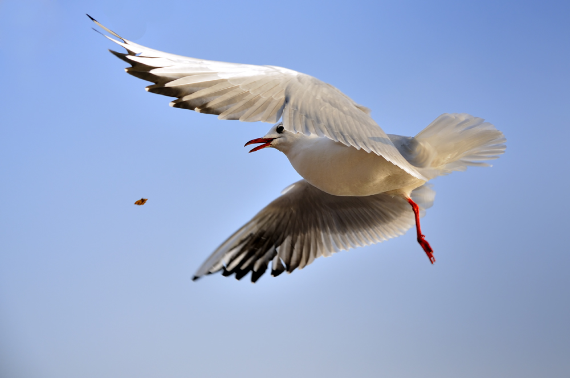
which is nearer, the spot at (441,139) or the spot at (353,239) The spot at (441,139).
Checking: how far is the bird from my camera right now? 0.918 m.
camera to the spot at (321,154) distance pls 0.922 m.
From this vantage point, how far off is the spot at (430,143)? 0.928 m.
